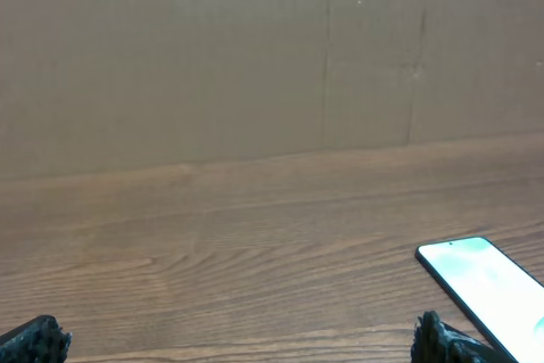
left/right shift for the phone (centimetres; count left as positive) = -22.2
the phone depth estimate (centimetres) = 28.1
